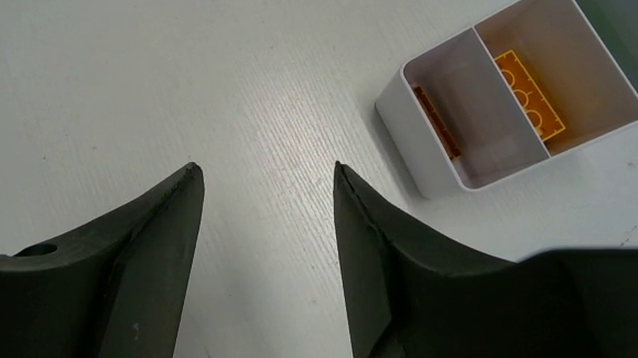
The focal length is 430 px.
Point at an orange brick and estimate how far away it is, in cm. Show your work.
Location: (529, 93)
Endpoints: (504, 52), (555, 136)
Apparent span = √((555 - 504)² + (136 - 52)²) = 98 px
True span ≈ 6.5 cm
Distance = focal length · true span / apparent span = 430 · 6.5 / 98 = 28.5 cm
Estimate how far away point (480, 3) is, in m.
0.379
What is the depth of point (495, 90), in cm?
27.1
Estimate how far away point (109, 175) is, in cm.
32.3
